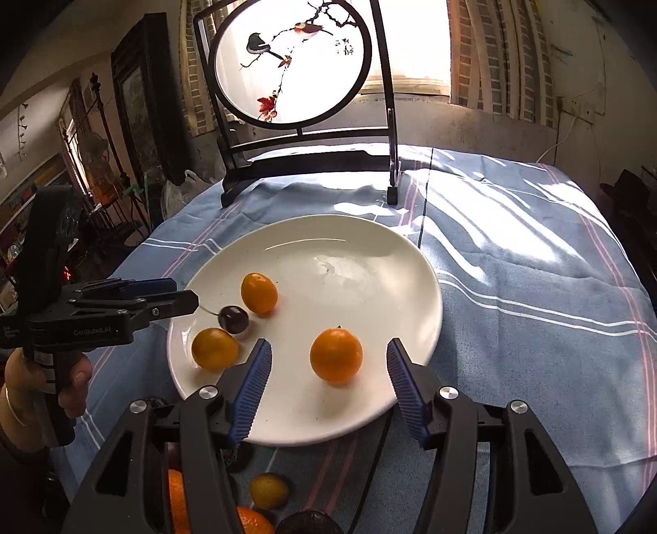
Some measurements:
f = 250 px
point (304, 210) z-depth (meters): 0.404
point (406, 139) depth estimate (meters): 0.939
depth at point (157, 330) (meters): 0.245
